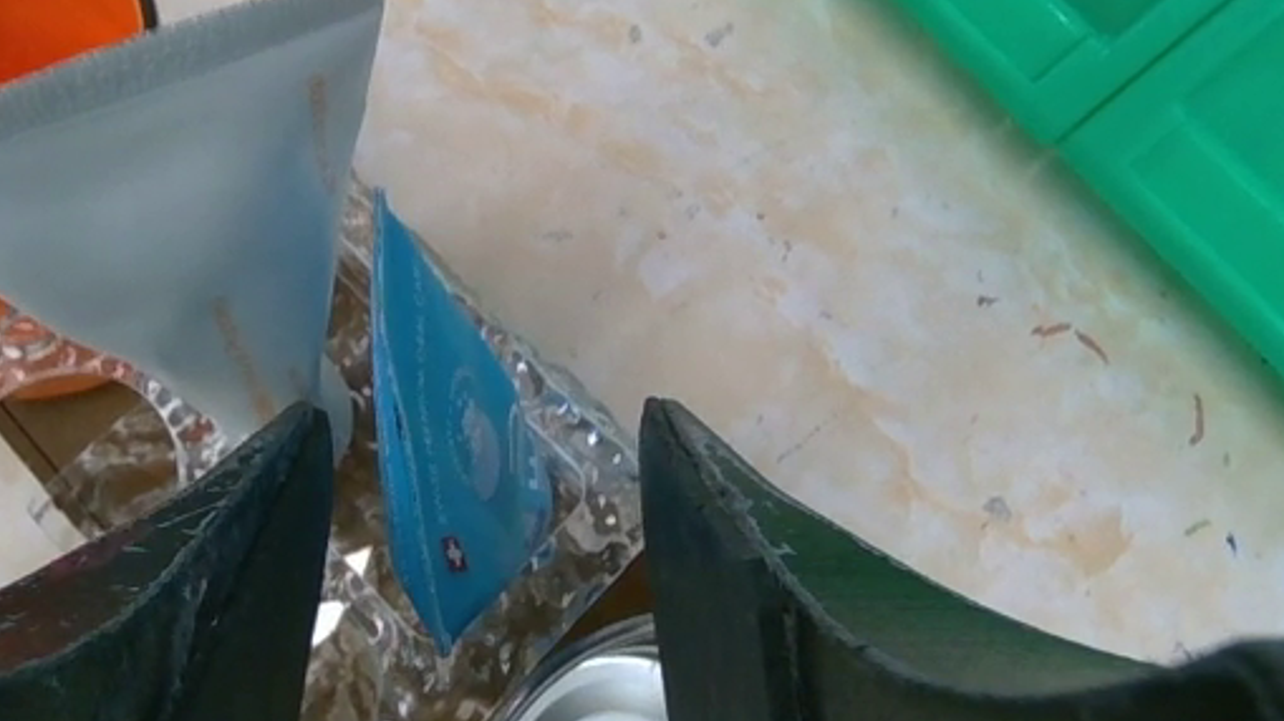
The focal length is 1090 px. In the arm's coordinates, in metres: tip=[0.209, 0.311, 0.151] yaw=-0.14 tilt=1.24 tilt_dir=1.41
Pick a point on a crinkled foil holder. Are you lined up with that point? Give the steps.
Crinkled foil holder: pixel (399, 699)
Going straight down, the gripper lands at: (486, 427)
Gap right in the image ≈ -0.011 m
Gap up in the image ≈ -0.034 m
Image right, in the arm's axes = (cos(yaw), sin(yaw)) = (cos(-0.14), sin(-0.14)) = (0.990, -0.140)
Image up, in the arm's axes = (-sin(yaw), cos(yaw)) = (0.140, 0.990)
Move = gap right × image right + gap up × image up = -0.011 × (0.990, -0.140) + (-0.034) × (0.140, 0.990) = (-0.016, -0.032) m
New position = tip + move = (0.209, 0.311) + (-0.016, -0.032) = (0.193, 0.279) m
Length of the move = √((-0.016)² + (-0.032)²) = 0.036 m
Lined up (within 0.02 m)? 0.036 ≥ 0.02, so no
